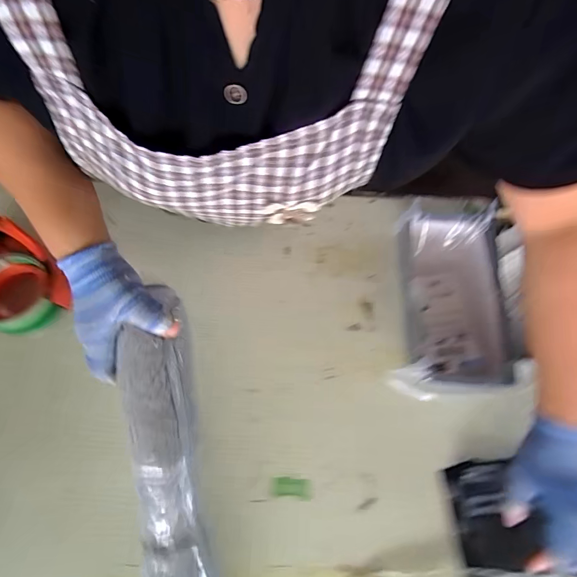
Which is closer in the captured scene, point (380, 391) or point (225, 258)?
point (380, 391)

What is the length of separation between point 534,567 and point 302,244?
421mm

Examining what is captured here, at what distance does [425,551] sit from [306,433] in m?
0.172

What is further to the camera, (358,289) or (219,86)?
(358,289)

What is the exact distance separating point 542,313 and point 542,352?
3.8 cm

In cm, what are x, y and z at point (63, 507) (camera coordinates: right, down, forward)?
(-24.8, 24.2, 40.9)

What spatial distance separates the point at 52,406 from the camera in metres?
0.436

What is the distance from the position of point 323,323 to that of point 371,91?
300mm

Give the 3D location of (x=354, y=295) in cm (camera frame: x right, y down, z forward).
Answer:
(8.8, 1.0, 49.7)

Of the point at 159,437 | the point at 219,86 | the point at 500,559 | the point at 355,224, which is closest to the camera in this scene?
the point at 219,86

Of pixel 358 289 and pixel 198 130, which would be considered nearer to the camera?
pixel 198 130

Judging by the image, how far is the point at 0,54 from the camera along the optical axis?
1.020 ft

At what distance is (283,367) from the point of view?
0.464m

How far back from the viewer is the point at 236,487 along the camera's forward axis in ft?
1.313

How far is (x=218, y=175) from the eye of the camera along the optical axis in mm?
281

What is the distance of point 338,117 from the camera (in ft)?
0.814

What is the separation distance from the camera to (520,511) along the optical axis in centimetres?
37.0

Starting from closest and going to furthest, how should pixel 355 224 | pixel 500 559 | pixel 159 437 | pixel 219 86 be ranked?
pixel 219 86
pixel 159 437
pixel 500 559
pixel 355 224

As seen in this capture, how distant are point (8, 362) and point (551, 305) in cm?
58.3

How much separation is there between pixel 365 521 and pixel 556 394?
0.766 feet

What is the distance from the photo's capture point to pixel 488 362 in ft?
1.481

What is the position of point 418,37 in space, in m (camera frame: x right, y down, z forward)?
(0.073, -0.141, 0.209)

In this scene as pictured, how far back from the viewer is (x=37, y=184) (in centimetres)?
33.3
